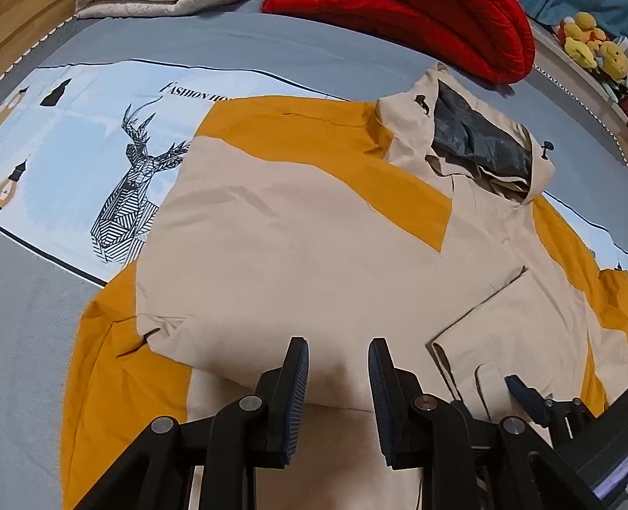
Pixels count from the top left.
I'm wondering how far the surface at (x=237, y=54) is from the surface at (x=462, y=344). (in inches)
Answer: 18.8 inches
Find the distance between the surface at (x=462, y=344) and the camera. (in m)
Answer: 0.218 metres
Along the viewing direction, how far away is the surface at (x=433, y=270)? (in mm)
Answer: 258 millimetres
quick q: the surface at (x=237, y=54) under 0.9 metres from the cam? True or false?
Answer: True
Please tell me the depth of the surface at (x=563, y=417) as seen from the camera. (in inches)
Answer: 5.5 inches
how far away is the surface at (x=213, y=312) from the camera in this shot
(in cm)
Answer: 19.6 centimetres
